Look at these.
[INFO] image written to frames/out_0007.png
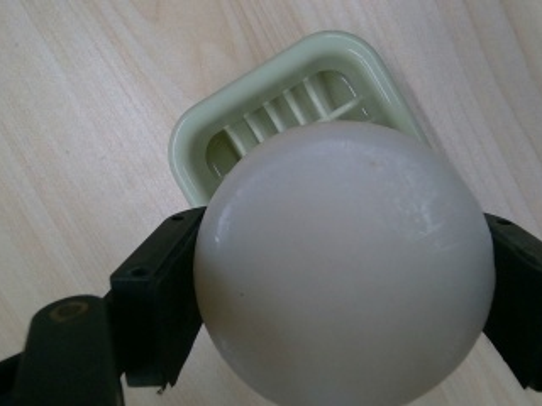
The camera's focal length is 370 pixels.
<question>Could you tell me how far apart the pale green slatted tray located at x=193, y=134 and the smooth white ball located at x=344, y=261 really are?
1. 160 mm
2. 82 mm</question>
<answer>2</answer>
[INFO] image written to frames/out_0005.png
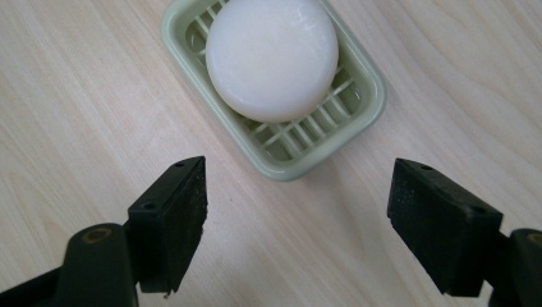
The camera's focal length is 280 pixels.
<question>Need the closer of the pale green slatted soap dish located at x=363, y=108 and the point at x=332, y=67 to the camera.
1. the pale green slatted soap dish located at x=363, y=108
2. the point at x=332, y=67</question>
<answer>2</answer>
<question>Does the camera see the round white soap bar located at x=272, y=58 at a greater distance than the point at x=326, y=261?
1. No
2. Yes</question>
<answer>1</answer>
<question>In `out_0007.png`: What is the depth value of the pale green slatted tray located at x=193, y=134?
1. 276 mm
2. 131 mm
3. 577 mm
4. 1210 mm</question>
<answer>2</answer>
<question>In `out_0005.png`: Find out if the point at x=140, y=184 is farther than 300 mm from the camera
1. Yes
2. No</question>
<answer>2</answer>
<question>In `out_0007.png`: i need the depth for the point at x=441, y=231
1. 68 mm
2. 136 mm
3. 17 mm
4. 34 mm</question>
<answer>1</answer>
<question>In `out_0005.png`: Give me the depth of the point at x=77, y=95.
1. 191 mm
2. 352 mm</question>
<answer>1</answer>
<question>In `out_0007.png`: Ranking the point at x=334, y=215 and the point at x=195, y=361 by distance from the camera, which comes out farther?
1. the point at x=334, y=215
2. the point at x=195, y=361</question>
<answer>2</answer>
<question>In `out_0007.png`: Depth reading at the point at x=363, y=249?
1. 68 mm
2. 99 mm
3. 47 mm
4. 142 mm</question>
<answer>1</answer>
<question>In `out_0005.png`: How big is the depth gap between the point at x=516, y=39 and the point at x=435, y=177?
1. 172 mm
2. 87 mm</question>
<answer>2</answer>
